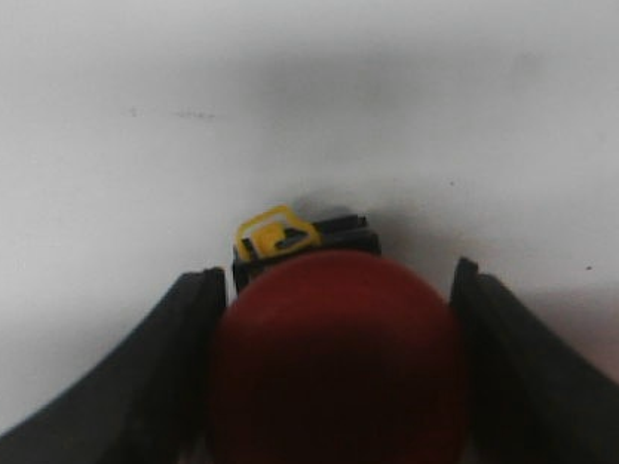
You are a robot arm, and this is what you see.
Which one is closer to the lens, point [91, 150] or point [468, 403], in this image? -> point [468, 403]
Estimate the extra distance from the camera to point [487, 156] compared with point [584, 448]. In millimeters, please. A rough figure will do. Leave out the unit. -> 107
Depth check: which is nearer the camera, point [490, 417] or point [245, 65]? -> point [490, 417]
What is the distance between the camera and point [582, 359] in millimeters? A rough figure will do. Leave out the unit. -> 90
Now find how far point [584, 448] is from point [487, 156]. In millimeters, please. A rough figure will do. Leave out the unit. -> 116
